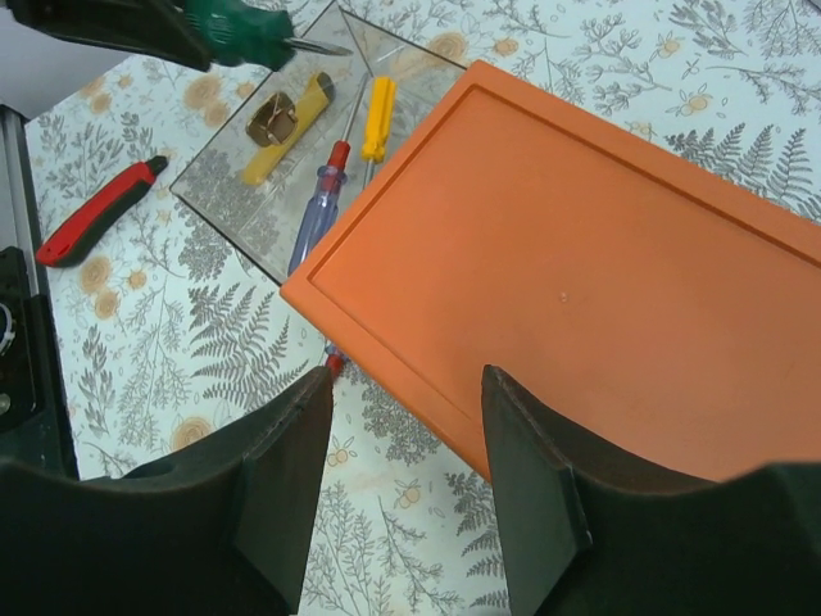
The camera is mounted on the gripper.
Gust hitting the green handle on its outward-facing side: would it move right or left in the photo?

right

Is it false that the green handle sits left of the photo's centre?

no

